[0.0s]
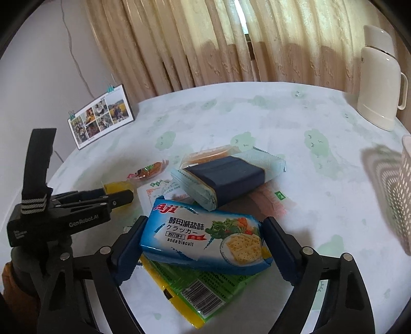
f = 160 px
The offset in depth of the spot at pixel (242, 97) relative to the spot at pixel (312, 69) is -16.0 cm.
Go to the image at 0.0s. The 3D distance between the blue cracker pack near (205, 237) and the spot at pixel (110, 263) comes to 6.1 cm.
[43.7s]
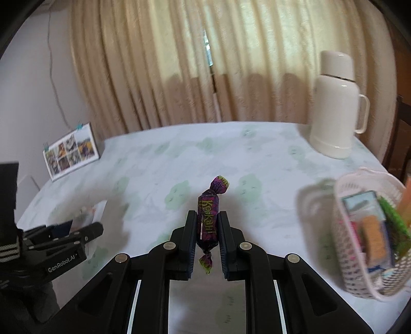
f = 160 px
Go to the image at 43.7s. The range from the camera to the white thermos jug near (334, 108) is 23.0 cm.
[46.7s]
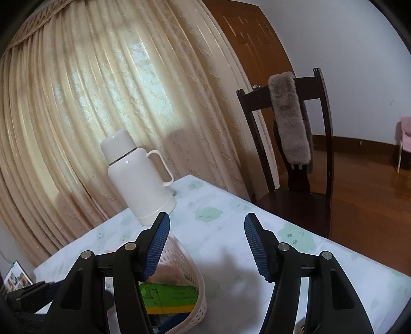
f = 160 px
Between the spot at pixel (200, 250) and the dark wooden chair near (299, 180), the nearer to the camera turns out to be the spot at pixel (200, 250).
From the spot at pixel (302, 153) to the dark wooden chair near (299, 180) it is 17.6 cm.
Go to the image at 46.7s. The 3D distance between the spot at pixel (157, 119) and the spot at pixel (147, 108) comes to 9.4 cm.
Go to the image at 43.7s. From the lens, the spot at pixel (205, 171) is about 31.6 cm away.
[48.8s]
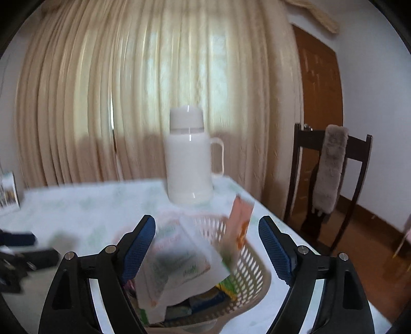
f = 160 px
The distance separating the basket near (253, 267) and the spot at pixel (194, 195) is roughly 26.2 cm.
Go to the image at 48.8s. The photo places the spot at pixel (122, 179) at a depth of 92.7 cm.
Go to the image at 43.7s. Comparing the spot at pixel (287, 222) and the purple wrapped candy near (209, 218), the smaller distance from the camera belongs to the purple wrapped candy near (209, 218).
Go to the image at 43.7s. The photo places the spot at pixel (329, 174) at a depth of 24.1 cm.
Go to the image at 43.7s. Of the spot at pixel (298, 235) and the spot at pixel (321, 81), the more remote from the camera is the spot at pixel (321, 81).
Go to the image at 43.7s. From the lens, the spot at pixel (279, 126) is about 41.7 cm away.
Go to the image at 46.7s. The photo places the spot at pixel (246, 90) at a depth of 102.5 cm.
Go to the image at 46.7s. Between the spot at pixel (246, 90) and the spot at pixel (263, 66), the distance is 61.9 cm.
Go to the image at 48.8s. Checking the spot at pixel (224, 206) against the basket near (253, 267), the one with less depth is the basket near (253, 267).
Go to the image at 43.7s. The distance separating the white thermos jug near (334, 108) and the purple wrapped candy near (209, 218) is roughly 34.1 cm.
